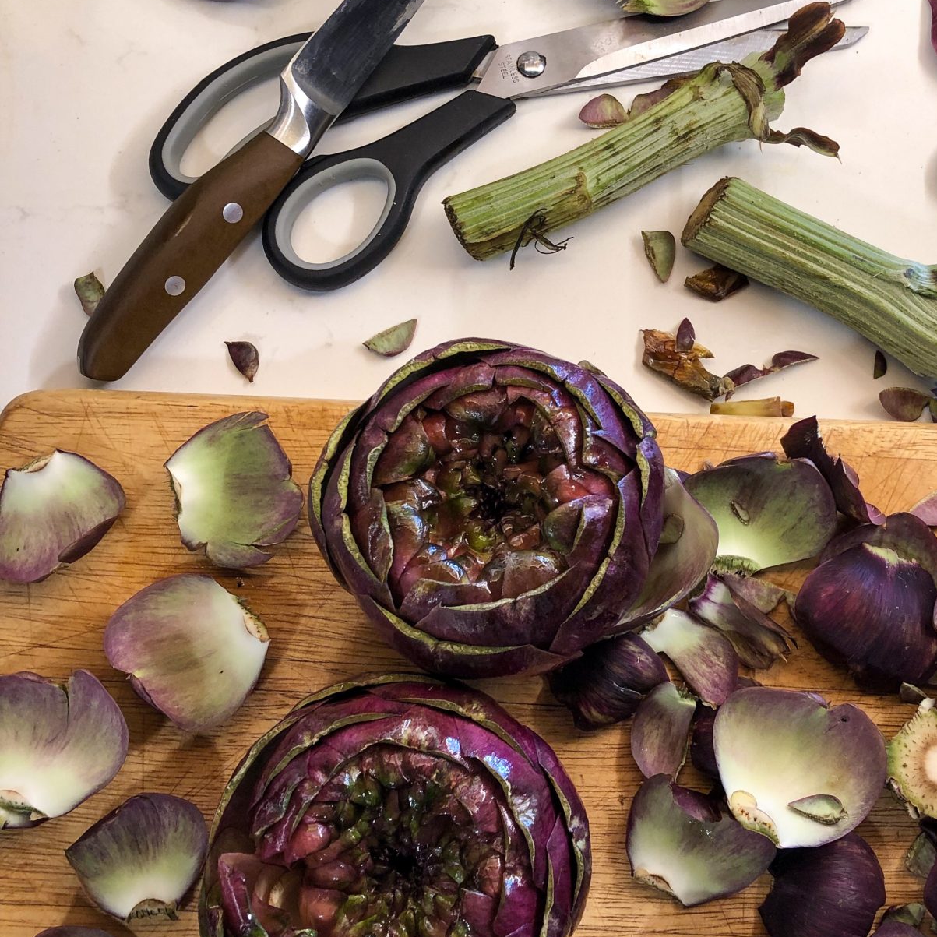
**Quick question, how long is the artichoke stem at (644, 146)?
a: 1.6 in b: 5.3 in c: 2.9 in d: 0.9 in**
b

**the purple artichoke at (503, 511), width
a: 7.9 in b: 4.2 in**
b

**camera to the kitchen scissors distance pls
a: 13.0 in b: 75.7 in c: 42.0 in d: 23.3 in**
d

